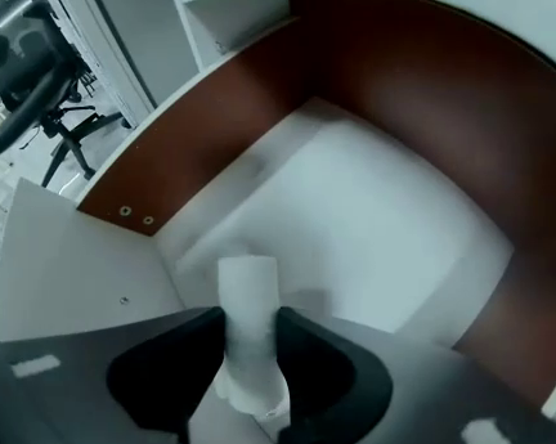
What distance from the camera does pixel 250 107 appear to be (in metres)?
0.18

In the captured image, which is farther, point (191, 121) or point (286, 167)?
point (286, 167)

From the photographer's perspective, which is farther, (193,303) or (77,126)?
(77,126)

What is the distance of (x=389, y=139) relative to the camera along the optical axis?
0.618ft

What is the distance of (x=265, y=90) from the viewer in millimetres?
177

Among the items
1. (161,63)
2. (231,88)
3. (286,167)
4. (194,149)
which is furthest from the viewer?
(161,63)

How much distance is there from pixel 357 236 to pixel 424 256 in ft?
0.21

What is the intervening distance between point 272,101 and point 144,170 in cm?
15.0

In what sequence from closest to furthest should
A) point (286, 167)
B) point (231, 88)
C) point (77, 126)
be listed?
point (231, 88), point (286, 167), point (77, 126)

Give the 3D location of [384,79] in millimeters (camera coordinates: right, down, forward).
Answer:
(97, -124, 140)

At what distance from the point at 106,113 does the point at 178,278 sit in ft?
5.40

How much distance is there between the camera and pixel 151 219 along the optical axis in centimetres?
18.9

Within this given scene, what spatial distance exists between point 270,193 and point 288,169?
3.3cm

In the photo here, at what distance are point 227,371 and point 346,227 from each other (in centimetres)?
14.4

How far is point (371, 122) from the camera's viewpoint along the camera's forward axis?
0.20m

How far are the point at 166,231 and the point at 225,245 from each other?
0.08 m

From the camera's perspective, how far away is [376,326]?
14.5 centimetres

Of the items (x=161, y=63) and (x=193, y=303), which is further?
(x=161, y=63)

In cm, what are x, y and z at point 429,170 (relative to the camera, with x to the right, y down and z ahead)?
(15.4, -5.0, 17.1)

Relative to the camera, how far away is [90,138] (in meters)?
0.92

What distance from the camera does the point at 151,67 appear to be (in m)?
0.33

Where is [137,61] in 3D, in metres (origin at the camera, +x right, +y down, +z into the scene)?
(-0.319, -0.380, 0.301)

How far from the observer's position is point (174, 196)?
0.19 m
